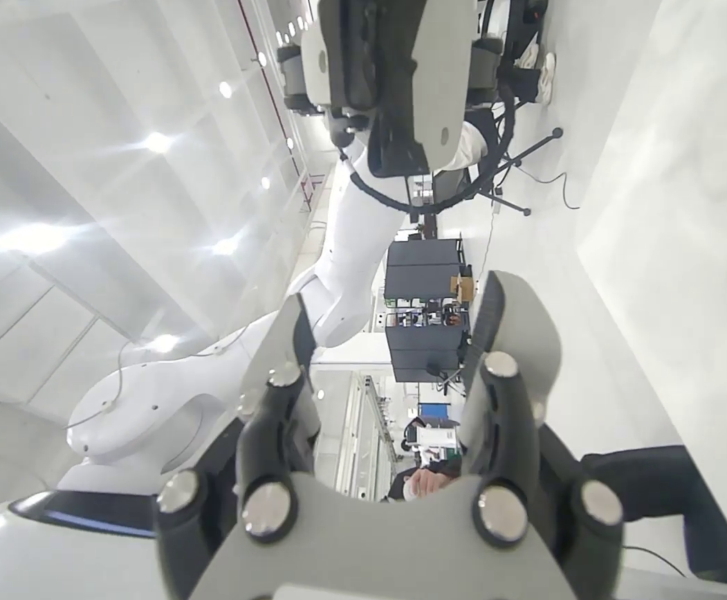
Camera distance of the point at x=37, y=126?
121.8 in.
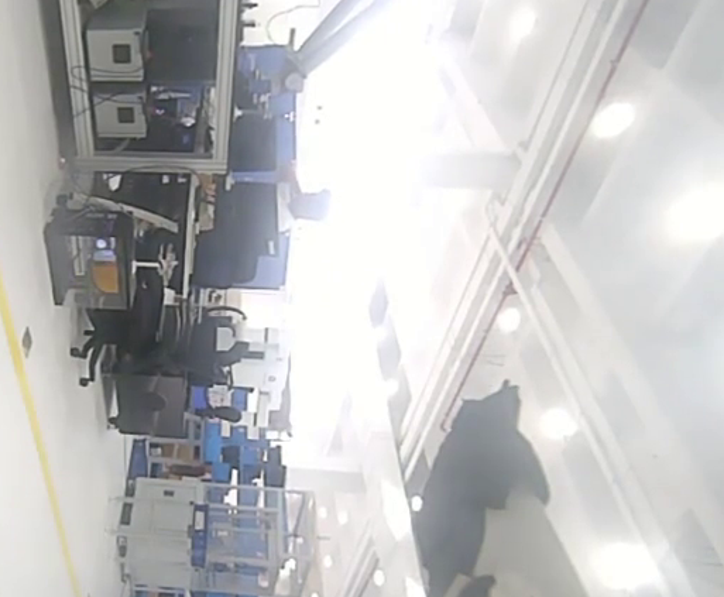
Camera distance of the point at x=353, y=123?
264.8 in.
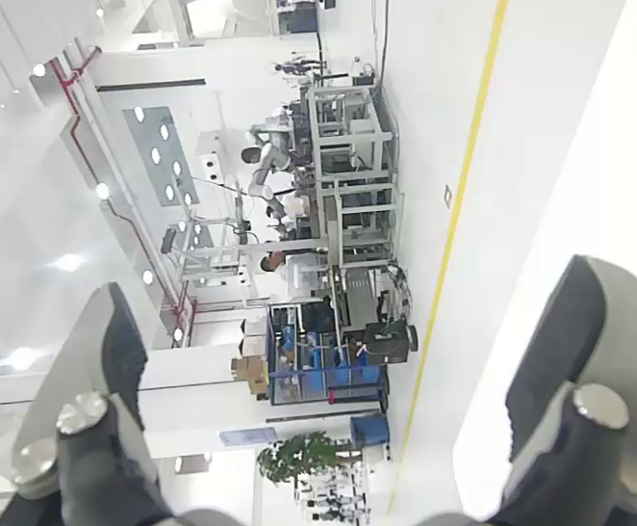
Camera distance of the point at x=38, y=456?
3.1 in.
